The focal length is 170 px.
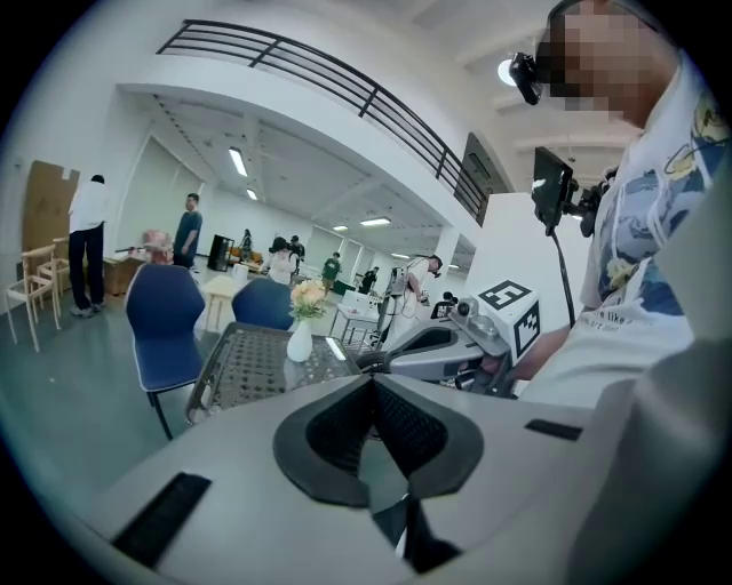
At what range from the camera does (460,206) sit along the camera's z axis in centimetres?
265.5

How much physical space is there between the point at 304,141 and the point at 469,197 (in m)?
3.24

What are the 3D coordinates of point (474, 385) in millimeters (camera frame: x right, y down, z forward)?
(131, 116, 178)

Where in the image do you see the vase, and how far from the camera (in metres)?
[300,342], 0.686 metres

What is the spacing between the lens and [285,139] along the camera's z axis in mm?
1963

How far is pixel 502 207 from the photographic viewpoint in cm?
278.3

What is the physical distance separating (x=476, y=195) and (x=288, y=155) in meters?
3.81

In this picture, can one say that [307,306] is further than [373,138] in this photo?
No

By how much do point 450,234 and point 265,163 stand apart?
394.9cm

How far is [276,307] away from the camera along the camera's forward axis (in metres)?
1.16

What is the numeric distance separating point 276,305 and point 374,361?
80.0cm

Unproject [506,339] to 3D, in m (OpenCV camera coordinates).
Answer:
(0.149, 0.052, 0.154)

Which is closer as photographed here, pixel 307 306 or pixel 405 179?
pixel 307 306

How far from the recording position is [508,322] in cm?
14.2

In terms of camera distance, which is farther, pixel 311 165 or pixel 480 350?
pixel 311 165

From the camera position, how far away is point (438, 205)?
2434 mm

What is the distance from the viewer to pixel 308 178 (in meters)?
3.18

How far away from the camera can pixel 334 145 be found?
1.65m
